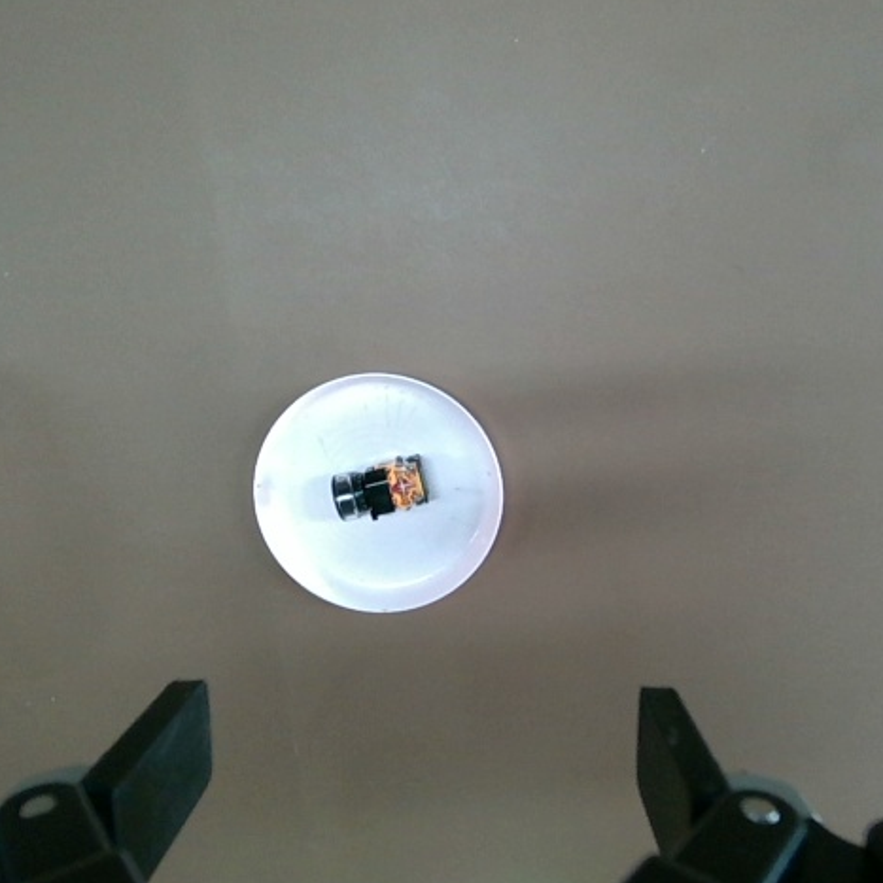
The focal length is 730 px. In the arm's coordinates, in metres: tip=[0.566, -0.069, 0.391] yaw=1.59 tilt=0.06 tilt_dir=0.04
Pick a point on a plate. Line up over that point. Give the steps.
Plate: at (396, 562)
Going straight down, the gripper lands at: (458, 426)
Error right in the picture ~ -0.051 m
Error up in the picture ~ -0.109 m
Picture right, in the arm's axes = (cos(yaw), sin(yaw)) = (cos(1.59), sin(1.59)) = (-0.019, 1.000)
Picture up, in the arm's axes = (-sin(yaw), cos(yaw)) = (-1.000, -0.019)
Move = error right * picture right + error up * picture up = -0.051 * (-0.019, 1.000) + (-0.109) * (-1.000, -0.019) = (0.110, -0.049) m
Goal = tip + move = (0.566, -0.069) + (0.110, -0.049) = (0.676, -0.118) m
Length of the move = sqrt(0.110**2 + (-0.049)**2) = 0.120 m
Already lined up (within 0.02 m)? 0.120 >= 0.02, so no
